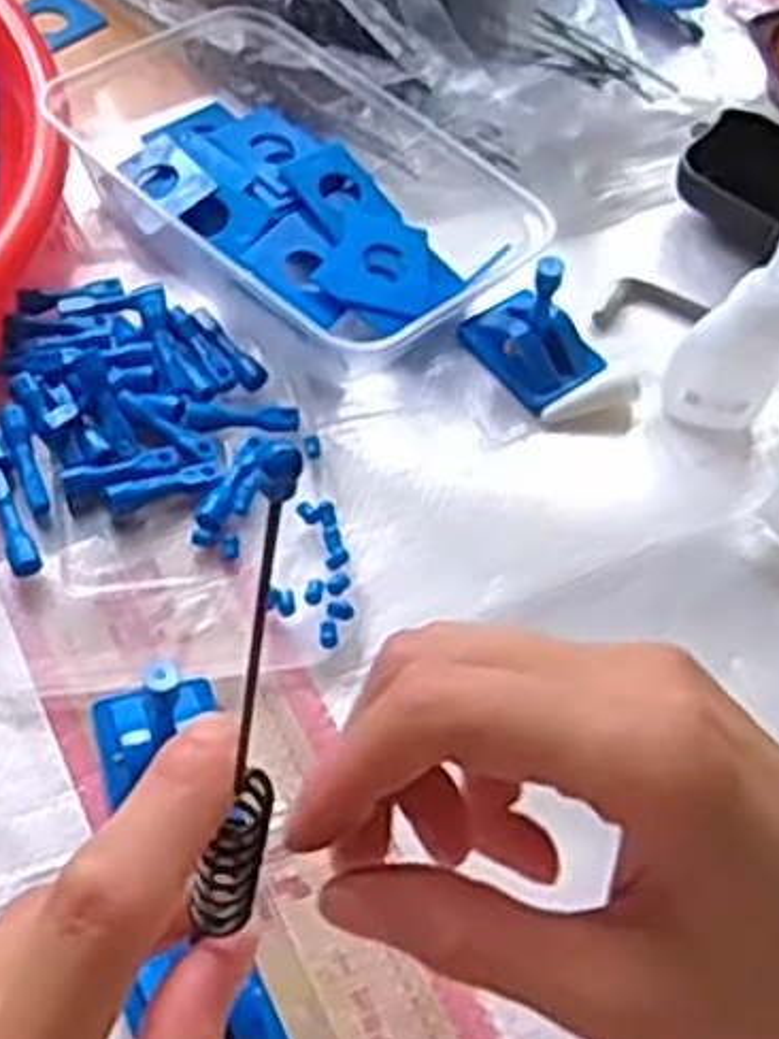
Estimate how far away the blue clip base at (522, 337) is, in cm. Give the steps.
Opposite edges: (461, 345), (562, 265)
Physical size ~ 4.4 cm
Size in the image = sqrt((562 - 461)**2 + (345 - 265)**2) = 129 px
Focal length ~ 1360 px
Depth = focal length * physical size / size in the image = 1360 * 4.4 / 129 = 46.4 cm
